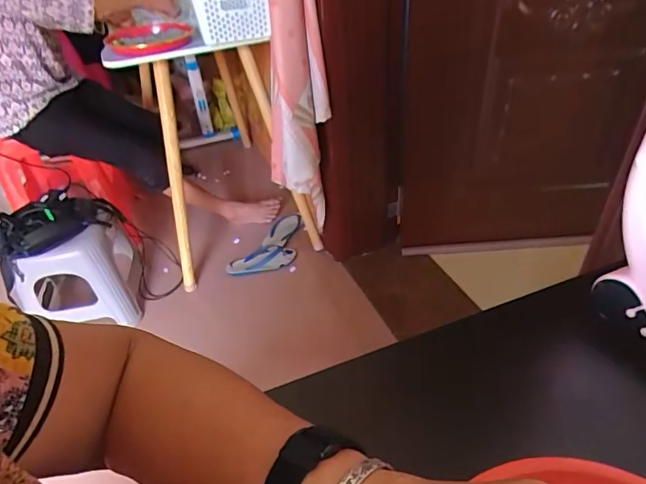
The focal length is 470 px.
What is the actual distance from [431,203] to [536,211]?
1.160 feet

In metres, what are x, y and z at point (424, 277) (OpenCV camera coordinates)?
(0.351, 0.122, 1.594)

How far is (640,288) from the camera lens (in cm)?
36.0

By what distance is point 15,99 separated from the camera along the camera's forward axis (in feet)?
4.322

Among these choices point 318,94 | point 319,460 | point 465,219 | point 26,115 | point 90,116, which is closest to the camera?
point 319,460

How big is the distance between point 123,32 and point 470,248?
1.290m

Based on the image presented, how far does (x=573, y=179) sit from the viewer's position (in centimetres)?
148.7

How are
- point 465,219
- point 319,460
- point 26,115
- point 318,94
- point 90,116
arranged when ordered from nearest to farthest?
1. point 319,460
2. point 318,94
3. point 26,115
4. point 90,116
5. point 465,219

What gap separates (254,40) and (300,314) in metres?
0.929

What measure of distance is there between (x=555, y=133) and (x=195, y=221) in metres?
1.257

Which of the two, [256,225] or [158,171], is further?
[256,225]

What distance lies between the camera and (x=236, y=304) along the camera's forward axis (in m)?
1.752

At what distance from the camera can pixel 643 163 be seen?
1.116 feet

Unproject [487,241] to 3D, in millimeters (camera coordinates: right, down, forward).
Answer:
(586, -1, 1656)

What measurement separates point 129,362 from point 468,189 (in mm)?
1429

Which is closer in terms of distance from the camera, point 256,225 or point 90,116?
point 90,116

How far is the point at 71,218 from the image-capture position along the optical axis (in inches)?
52.39

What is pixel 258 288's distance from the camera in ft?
5.741

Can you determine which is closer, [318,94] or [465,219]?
[318,94]

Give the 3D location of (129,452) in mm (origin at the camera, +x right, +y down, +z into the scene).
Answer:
(-120, 131, 289)

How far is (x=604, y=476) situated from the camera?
270 mm

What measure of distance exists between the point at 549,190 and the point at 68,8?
144.5 centimetres

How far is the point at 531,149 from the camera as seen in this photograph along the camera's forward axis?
145.5cm
